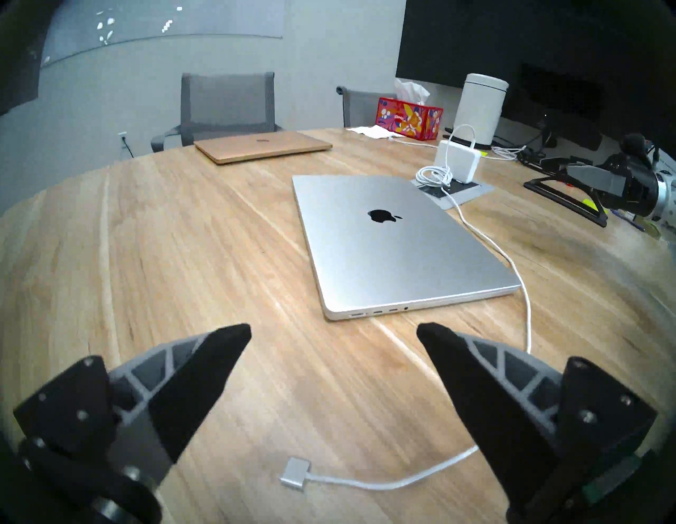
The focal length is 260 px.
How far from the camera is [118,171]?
1.542 ft

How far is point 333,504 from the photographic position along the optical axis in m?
0.12

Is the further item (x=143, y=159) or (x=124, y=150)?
(x=124, y=150)

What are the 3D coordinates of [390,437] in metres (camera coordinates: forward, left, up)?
(0.153, -0.035, -0.113)

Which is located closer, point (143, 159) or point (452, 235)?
point (452, 235)

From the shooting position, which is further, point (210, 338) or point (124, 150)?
point (124, 150)

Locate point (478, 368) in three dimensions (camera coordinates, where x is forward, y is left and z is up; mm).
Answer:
(72, -42, -32)

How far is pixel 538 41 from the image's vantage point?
68.5 cm

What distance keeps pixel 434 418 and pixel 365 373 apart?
0.06 m

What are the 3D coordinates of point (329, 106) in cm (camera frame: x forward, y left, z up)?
(214.6, 5.9, 135.0)

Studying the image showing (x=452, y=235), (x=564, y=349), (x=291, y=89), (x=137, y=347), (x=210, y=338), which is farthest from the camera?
(x=291, y=89)

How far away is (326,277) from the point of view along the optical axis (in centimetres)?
24.4

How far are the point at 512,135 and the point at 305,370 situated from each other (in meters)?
1.26

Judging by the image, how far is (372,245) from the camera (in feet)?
0.97

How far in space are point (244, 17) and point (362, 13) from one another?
1017 millimetres

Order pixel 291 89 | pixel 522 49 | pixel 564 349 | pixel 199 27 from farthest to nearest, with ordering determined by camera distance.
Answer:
pixel 291 89 → pixel 199 27 → pixel 522 49 → pixel 564 349

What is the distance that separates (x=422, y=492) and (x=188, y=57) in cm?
264.3

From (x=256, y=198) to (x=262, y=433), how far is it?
1.098 ft

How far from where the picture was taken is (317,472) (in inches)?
5.29

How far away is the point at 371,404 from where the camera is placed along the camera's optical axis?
0.17 m

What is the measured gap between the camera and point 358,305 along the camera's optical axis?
22.1cm

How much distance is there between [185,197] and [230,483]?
394 millimetres

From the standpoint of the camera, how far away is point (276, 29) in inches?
76.62
